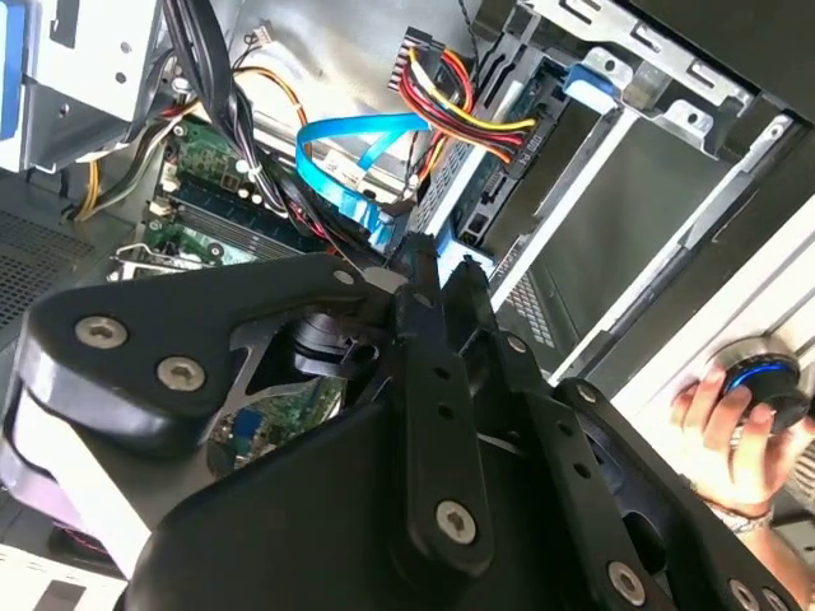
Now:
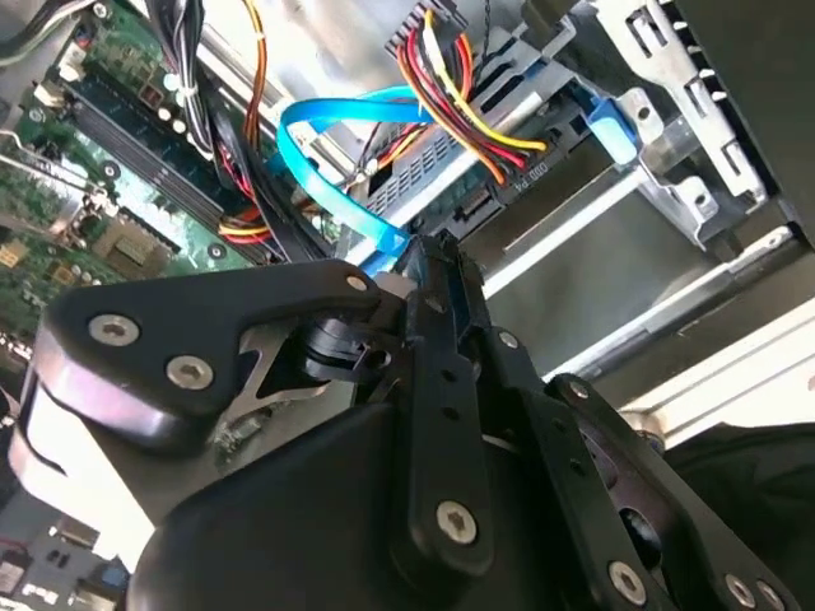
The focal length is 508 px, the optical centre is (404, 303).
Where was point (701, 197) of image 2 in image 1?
[692, 116]
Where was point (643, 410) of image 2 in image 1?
[763, 331]
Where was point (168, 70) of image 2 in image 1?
[237, 158]
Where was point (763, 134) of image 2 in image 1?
[716, 47]
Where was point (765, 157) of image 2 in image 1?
[729, 65]
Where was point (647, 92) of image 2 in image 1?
[605, 48]
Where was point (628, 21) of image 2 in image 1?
[561, 2]
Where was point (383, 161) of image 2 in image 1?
[423, 173]
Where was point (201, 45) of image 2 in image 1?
[257, 129]
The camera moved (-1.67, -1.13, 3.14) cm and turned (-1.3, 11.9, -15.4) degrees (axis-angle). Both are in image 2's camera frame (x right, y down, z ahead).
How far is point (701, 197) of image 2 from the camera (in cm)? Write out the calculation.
Match in image 1: (692, 116)
Lens distortion: small
With the camera's turn undone = (692, 116) rotated by (1.3, -11.9, 15.4) degrees = (604, 184)
Shift in x = 604 - 701 = -97 px
Pixels from centre = 604 - 404 = 200 px
Depth = (focal length * move right - pixels from centre * move ahead) / shift = (508 * (-1.67) - 200 * 3.14) / (-97) = (-848.36 - 628) / (-97) = -1476.36 / (-97) = 15.2 cm
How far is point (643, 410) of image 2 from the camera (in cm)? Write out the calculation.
Match in image 1: (763, 331)
Lens distortion: small
With the camera's turn undone = (763, 331) rotated by (1.3, -11.9, 15.4) degrees = (608, 388)
Shift in x = 608 - 643 = -35 px
Pixels from centre = 608 - 404 = 204 px
Depth = (focal length * move right - pixels from centre * move ahead) / shift = (508 * (-1.67) - 204 * 3.14) / (-35) = (-848.36 - 640.56) / (-35) = -1488.92 / (-35) = 42.5 cm
